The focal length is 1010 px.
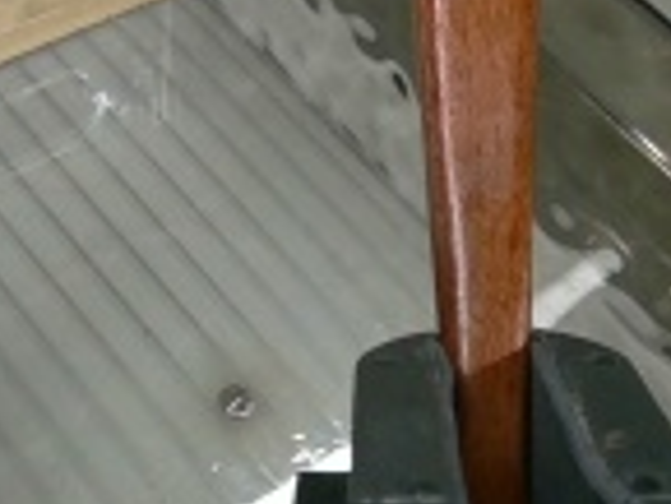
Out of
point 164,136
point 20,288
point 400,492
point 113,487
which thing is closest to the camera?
point 400,492

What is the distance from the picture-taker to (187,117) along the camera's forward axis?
0.28 metres

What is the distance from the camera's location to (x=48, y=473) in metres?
0.22

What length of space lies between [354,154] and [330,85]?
0.071ft

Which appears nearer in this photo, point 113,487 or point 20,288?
point 113,487

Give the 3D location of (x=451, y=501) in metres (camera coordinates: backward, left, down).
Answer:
(-0.075, -0.009, 0.019)

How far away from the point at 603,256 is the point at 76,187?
137mm

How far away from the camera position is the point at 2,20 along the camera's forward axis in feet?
0.93

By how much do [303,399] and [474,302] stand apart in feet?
0.48

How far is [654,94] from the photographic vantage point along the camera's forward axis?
222mm

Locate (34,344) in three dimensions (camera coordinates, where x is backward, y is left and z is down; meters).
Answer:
(-0.240, 0.070, 0.022)

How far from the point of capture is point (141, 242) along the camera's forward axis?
0.26 m

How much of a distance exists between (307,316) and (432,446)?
0.17 meters

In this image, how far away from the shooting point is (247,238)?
26.5cm

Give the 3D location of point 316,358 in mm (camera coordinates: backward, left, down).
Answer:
(-247, 4, 26)

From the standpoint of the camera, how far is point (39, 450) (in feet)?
0.74

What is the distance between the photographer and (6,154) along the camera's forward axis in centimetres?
27.1

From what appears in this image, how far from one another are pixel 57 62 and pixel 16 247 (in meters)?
0.06

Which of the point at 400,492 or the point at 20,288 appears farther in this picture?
the point at 20,288

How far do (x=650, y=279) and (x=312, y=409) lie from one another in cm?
8.8

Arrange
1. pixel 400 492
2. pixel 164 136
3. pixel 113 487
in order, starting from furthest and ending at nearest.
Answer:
pixel 164 136
pixel 113 487
pixel 400 492

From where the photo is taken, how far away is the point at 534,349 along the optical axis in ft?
0.33
